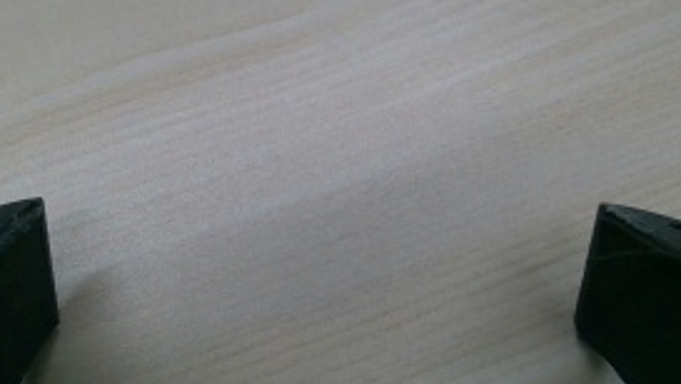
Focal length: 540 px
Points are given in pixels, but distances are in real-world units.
the spot at pixel (490, 300) to the spot at pixel (140, 243) straight line = 2.6 inches
the spot at pixel (639, 86) camera depth = 5.2 inches
camera depth of the spot at pixel (577, 66) = 5.2 inches
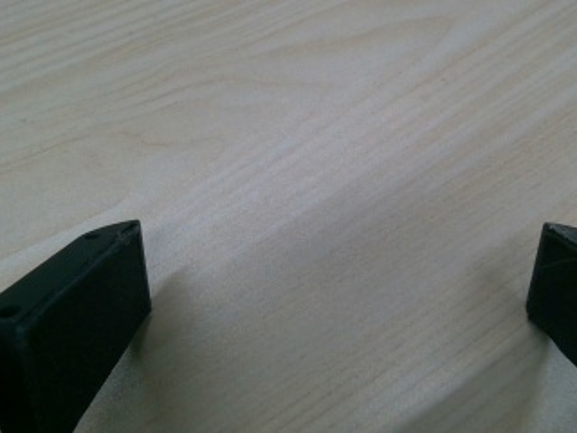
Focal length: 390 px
the spot at pixel (260, 31) to the spot at pixel (375, 405) straight line = 5.0 inches
the spot at pixel (356, 228) camera depth = 4.2 inches
camera depth of the spot at pixel (388, 251) = 4.1 inches
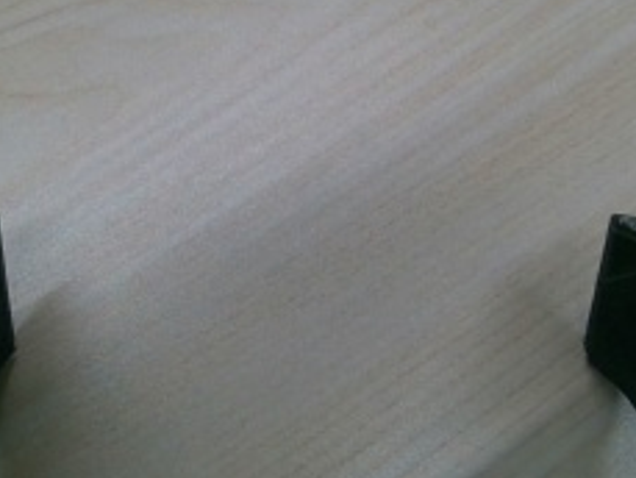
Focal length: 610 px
the spot at pixel (284, 373) to the spot at pixel (281, 198) straight line = 1.2 inches
the spot at pixel (629, 290) camera depth = 3.3 inches
camera depth of the spot at pixel (184, 393) = 3.7 inches
